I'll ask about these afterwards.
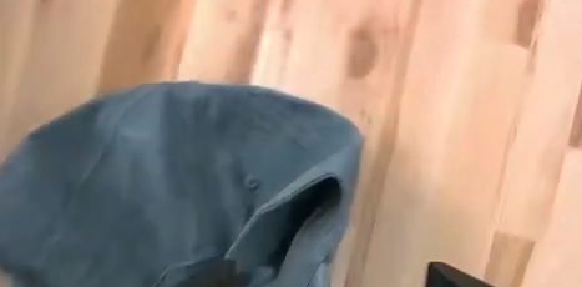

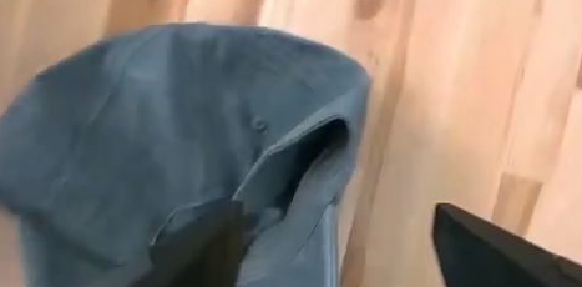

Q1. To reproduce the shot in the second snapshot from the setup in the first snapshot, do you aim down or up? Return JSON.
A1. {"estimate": "down"}

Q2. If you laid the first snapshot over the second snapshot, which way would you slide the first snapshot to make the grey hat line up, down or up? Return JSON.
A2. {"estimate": "up"}

